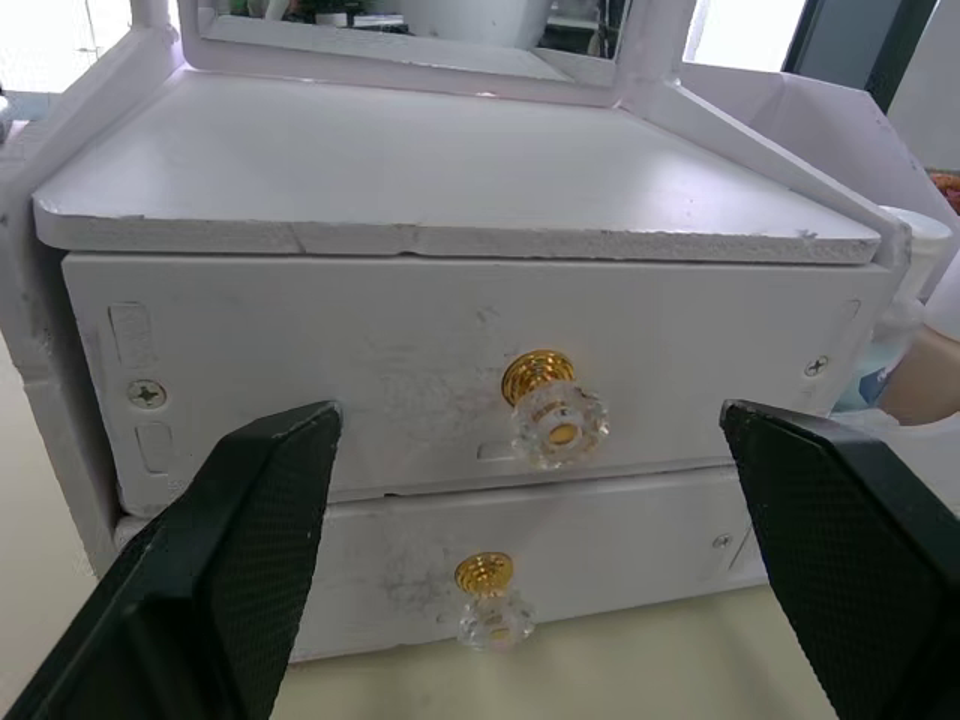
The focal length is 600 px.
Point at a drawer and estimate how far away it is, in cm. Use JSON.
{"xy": [408, 341], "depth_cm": 9.8}
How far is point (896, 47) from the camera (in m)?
0.861
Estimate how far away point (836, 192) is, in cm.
13.2
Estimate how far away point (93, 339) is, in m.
0.085
